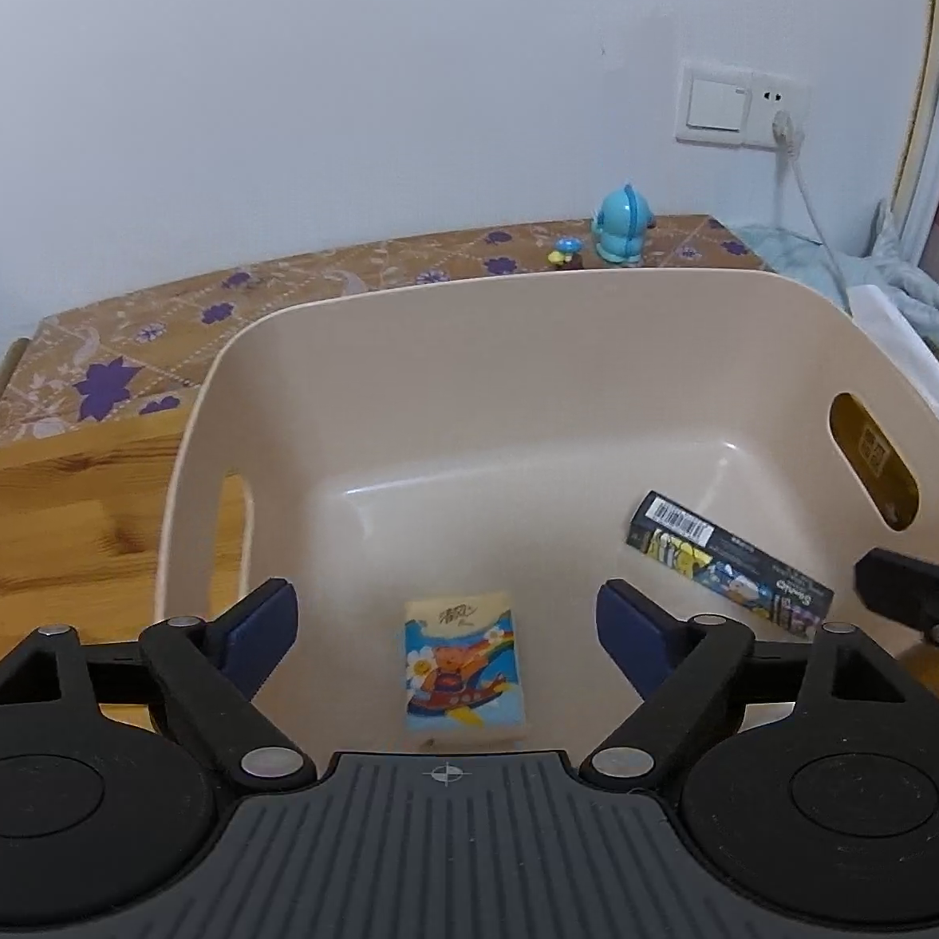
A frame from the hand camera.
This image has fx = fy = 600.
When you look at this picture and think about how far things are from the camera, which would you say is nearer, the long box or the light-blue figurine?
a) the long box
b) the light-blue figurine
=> a)
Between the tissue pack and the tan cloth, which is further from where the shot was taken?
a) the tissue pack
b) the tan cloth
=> b)
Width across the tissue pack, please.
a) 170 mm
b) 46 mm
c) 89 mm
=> b)
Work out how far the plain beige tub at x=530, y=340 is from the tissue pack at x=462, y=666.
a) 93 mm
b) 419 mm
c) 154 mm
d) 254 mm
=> c)
